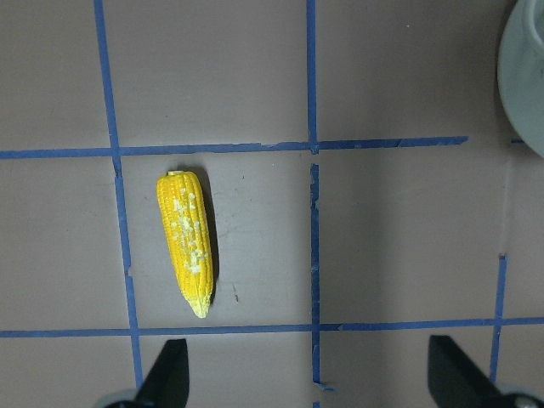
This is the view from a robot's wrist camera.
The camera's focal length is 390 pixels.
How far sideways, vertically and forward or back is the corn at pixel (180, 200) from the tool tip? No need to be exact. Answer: Left by 12 cm; up by 3 cm; forward by 30 cm.
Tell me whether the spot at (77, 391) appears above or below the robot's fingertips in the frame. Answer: Below.
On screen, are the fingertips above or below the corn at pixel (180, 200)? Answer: Below.
